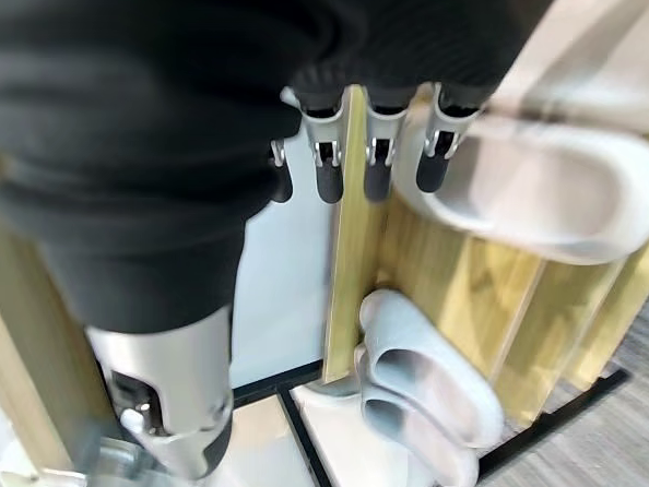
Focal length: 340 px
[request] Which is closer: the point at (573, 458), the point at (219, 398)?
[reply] point at (219, 398)
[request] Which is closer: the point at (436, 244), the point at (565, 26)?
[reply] point at (565, 26)
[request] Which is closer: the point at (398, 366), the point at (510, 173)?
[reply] point at (510, 173)
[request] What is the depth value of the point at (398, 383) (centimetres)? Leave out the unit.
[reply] 41.9
